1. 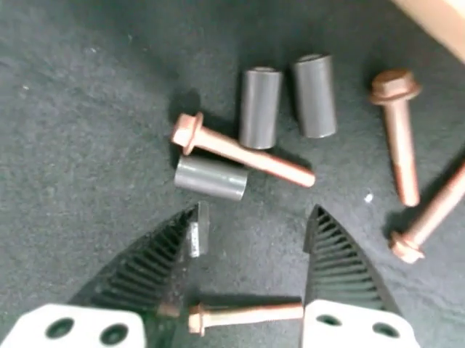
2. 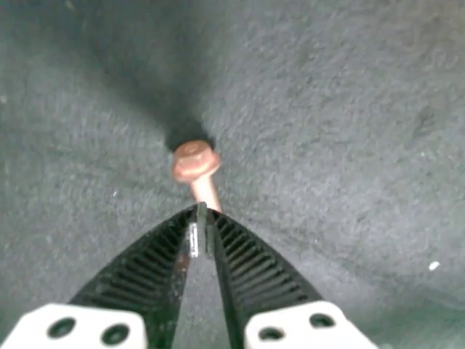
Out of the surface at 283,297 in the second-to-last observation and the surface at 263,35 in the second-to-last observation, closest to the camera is the surface at 263,35 in the second-to-last observation.
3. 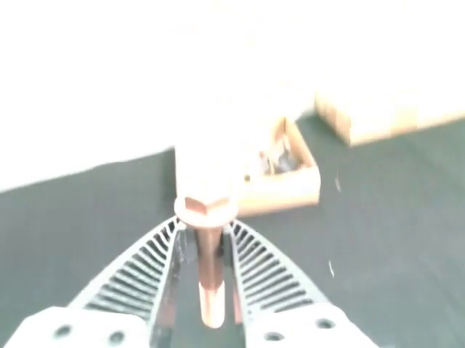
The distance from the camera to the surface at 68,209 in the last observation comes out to 37 centimeters.
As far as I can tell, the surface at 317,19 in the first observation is 13 centimeters from the camera.
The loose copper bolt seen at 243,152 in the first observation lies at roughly 15 centimeters from the camera.
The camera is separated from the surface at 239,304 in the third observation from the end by 20 centimeters.
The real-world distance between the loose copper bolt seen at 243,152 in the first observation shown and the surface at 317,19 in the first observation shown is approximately 6 centimeters.
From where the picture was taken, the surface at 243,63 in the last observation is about 45 centimeters away.
